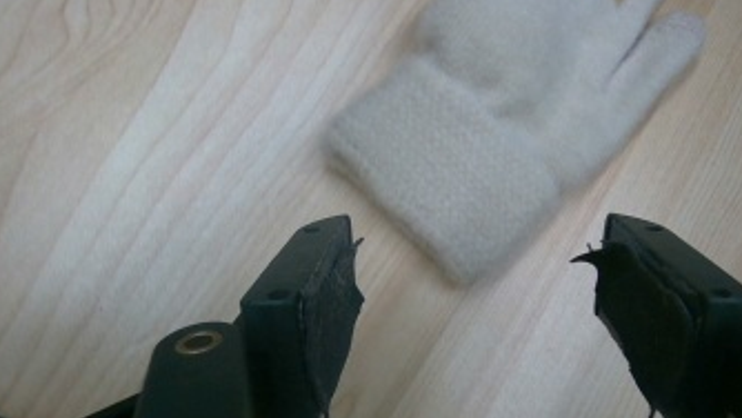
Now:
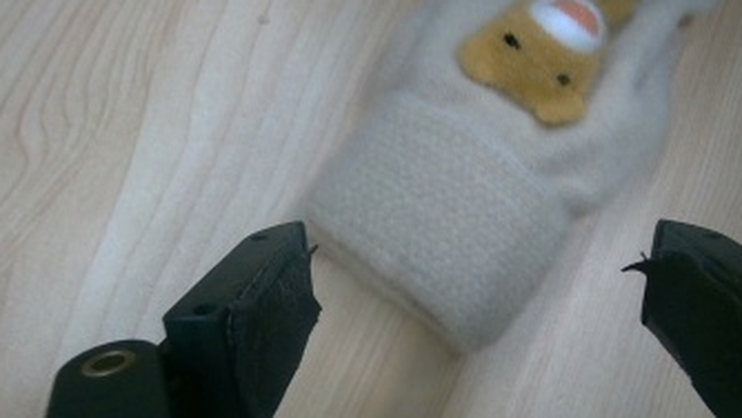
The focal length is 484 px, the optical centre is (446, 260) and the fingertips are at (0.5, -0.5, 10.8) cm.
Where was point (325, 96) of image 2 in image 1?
[366, 33]
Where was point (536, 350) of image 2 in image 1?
[531, 302]
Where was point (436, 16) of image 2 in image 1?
out of view
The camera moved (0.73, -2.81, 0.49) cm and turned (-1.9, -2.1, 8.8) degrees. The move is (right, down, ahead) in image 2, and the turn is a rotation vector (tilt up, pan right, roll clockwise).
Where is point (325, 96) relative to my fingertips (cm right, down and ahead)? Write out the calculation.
In image 1: (366, 33)
Lens distortion: small
Without the rotation = (366, 33) rotated by (1.9, 2.1, -8.8) degrees = (348, 29)
Shift in y = 29 - 96 = -67 px
Pixels from centre = 29 - 260 = -231 px
Depth = (focal length * move down - pixels from centre * move ahead) / shift = (484 * (-2.81) - (-231) * 0.49) / (-67) = (-1360.04 - (-113.19)) / (-67) = -1246.85 / (-67) = 18.6 cm
Right of the camera = (x - centre x) * depth / focal length = (325 - 446) * 18.6 / 484 = -4.7 cm
Down from the camera = (y - centre y) * depth / focal length = (96 - 260) * 18.6 / 484 = -6.3 cm
Offset = (right, down, depth) - fingertips = (-4.7, -6.3, 18.6) - (0.5, -0.5, 10.8) = (-5.2, -5.8, 7.8) cm
Is that point where the fingertips would close? no
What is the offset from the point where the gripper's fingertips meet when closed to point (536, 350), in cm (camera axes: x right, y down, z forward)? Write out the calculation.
In image 1: (531, 302)
Lens distortion: small
Without the rotation = (531, 302) rotated by (1.9, 2.1, -8.8) degrees = (553, 271)
Shift in y = 271 - 350 = -79 px
Pixels from centre = 271 - 260 = 11 px
Depth = (focal length * move down - pixels from centre * move ahead) / shift = (484 * (-2.81) - 11 * 0.49) / (-79) = (-1360.04 - 5.39) / (-79) = -1365.43 / (-79) = 17.3 cm
Right of the camera = (x - centre x) * depth / focal length = (536 - 446) * 17.3 / 484 = 3.2 cm
Down from the camera = (y - centre y) * depth / focal length = (350 - 260) * 17.3 / 484 = 3.2 cm
Offset = (right, down, depth) - fingertips = (3.2, 3.2, 17.3) - (0.5, -0.5, 10.8) = (2.7, 3.7, 6.5) cm
Is that point where the fingertips would close? no
